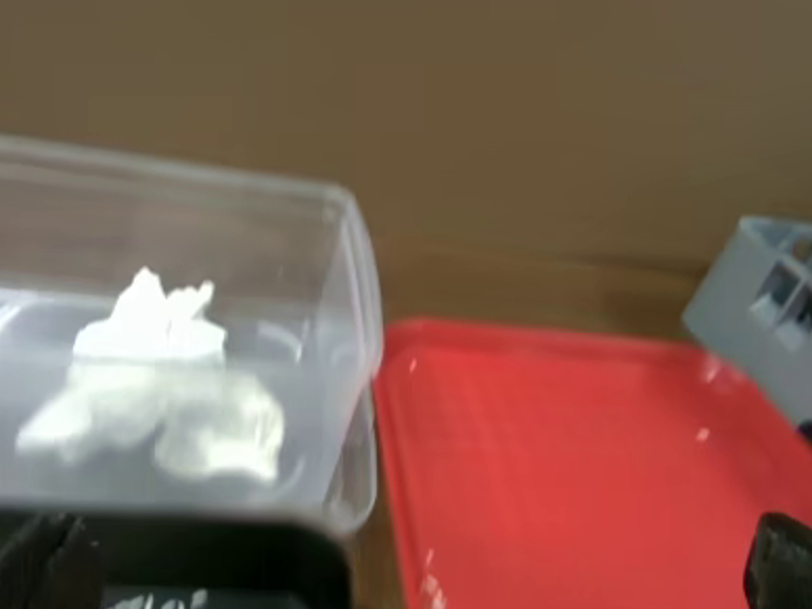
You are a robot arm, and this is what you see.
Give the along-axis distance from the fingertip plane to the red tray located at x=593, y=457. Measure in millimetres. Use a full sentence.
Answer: The remaining forward travel before the fingers are even with the red tray located at x=593, y=457 is 264 mm.
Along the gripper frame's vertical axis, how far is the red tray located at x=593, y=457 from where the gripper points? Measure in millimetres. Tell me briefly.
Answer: The gripper should go 193 mm down.
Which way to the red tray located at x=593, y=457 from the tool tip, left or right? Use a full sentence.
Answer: Aligning the TCP with the red tray located at x=593, y=457 requires a shift to the right.
